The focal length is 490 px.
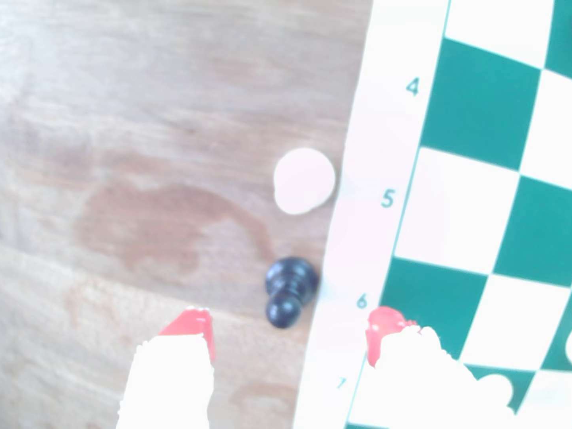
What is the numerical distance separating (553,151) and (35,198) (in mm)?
200

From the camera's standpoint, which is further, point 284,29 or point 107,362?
point 107,362

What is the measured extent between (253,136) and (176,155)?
28 millimetres

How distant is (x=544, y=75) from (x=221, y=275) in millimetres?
136

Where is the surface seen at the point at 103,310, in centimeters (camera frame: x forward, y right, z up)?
(18.8, -7.7, -3.9)

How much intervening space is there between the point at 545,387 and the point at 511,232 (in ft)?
0.251

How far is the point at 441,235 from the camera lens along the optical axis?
0.530 feet

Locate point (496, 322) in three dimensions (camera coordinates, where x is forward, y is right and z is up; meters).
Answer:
(0.168, 0.079, -0.041)

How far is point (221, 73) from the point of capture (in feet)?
0.506

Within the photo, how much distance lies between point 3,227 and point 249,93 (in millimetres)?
129

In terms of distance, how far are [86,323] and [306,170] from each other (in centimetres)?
11.8

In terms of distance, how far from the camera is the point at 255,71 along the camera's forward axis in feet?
0.500

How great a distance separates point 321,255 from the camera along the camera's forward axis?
0.556 ft

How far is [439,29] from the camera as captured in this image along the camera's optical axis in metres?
0.140

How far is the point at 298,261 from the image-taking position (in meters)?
0.168

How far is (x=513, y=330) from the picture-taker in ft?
0.551

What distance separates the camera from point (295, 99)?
154mm

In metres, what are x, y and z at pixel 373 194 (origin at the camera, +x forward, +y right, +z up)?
(0.160, 0.029, 0.007)

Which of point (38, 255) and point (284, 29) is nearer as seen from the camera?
point (284, 29)

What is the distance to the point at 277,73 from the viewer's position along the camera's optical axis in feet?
0.499
